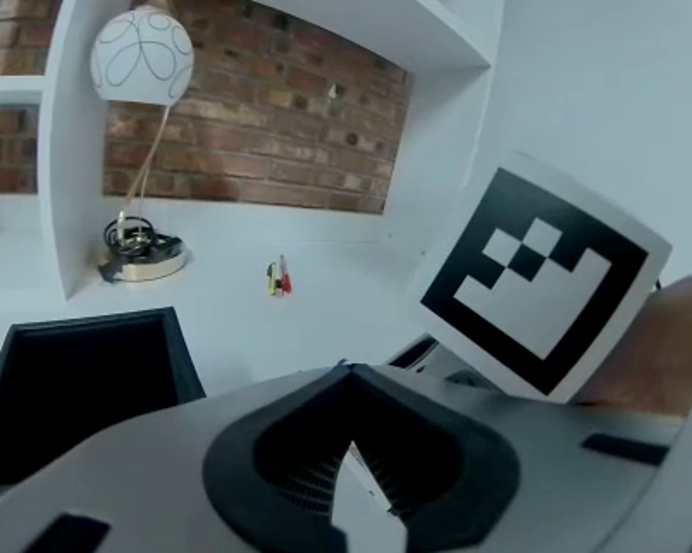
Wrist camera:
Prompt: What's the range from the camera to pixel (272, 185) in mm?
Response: 606

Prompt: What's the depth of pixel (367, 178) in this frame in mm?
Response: 744

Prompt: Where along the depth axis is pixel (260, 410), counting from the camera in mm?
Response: 73

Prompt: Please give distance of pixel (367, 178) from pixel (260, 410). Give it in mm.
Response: 756

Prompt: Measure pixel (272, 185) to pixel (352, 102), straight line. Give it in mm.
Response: 311

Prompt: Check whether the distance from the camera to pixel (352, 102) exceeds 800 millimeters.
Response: Nope.

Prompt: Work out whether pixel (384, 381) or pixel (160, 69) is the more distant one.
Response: pixel (160, 69)

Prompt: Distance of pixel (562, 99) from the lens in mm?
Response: 348

